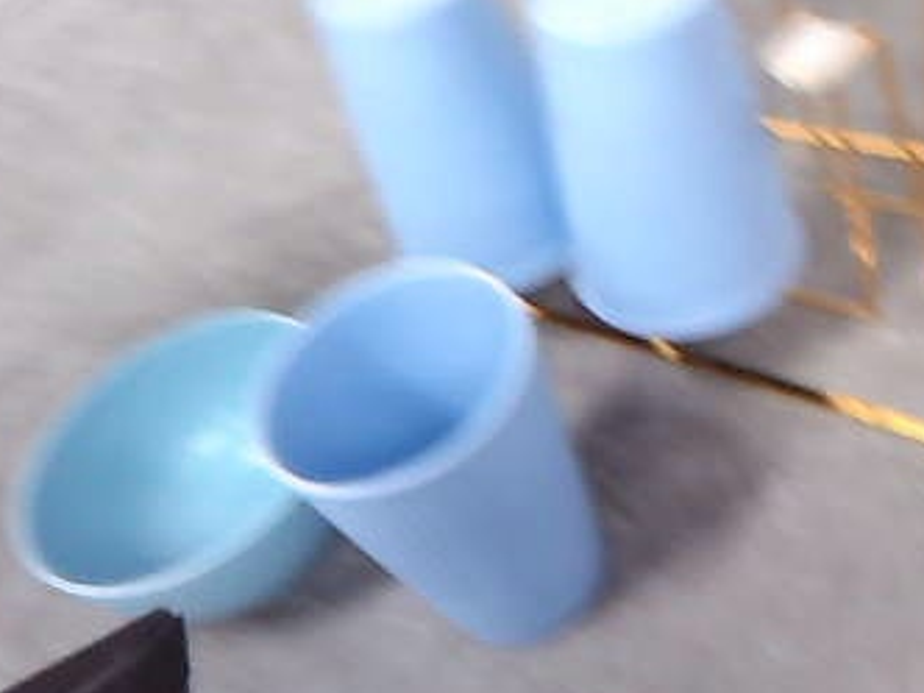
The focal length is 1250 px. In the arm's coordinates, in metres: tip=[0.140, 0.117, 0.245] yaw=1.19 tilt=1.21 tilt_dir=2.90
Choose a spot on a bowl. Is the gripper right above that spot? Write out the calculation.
Bowl: pixel (157, 460)
Spot straight below the gripper: below the image
Offset right in the image: about -0.259 m
Offset up in the image: about 0.248 m
Image right, in the arm's axes = (cos(yaw), sin(yaw)) = (cos(1.19), sin(1.19)) = (0.372, 0.928)
Image up, in the arm's axes = (-sin(yaw), cos(yaw)) = (-0.928, 0.372)
Move = offset right * image right + offset up * image up = -0.259 * (0.372, 0.928) + 0.248 * (-0.928, 0.372) = (-0.326, -0.148) m
New position = tip + move = (0.140, 0.117) + (-0.326, -0.148) = (-0.186, -0.031) m
Distance to move = sqrt((-0.326)^2 + (-0.148)^2) = 0.358 m
Lined up (within 0.02 m)? 0.358 >= 0.02, so no
